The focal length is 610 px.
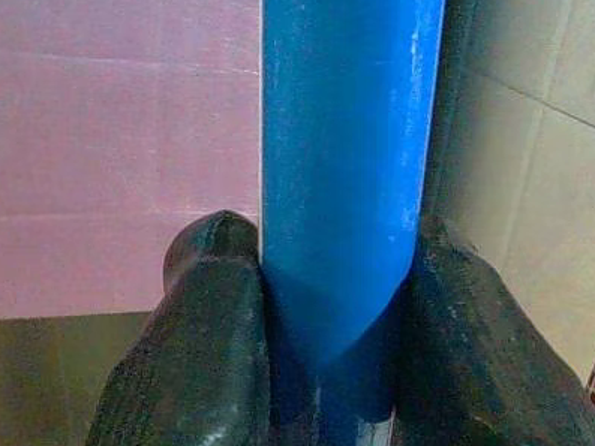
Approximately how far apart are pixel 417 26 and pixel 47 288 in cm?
67.5

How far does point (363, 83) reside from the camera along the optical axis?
0.065m

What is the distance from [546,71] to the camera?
62.4cm

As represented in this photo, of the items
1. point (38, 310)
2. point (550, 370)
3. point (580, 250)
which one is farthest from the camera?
point (38, 310)

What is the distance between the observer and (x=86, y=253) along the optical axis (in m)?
0.656

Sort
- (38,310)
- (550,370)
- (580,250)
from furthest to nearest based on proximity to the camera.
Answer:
(38,310)
(580,250)
(550,370)

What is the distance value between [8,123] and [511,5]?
56.6 centimetres

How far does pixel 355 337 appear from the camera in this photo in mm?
76

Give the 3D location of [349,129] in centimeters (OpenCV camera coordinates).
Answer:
(0.6, -1.1, 6.7)

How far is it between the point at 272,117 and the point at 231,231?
2.2 centimetres

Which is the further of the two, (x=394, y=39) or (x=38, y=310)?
(x=38, y=310)

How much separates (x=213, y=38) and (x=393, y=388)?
22.10 inches

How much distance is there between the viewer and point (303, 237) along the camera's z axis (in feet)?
0.236

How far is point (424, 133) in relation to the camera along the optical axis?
72 millimetres

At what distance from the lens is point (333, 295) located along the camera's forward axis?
0.074 metres

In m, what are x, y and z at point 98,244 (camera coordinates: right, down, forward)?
(-0.221, 0.023, 0.656)

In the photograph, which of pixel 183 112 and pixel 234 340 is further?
pixel 183 112

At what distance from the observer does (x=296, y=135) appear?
0.225 feet

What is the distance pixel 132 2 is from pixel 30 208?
24.1cm

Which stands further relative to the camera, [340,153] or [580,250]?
[580,250]

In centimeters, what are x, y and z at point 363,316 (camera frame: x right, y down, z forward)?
(0.8, 1.2, 7.5)

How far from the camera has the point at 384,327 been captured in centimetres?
7.7

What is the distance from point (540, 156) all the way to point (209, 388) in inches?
25.15
